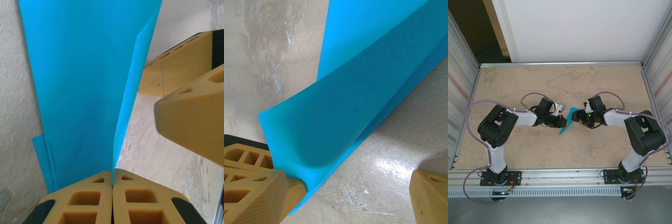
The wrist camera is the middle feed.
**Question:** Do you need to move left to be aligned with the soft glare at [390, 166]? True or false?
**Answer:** False.

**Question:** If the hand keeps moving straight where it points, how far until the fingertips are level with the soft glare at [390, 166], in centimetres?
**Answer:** Approximately 0.9 cm.

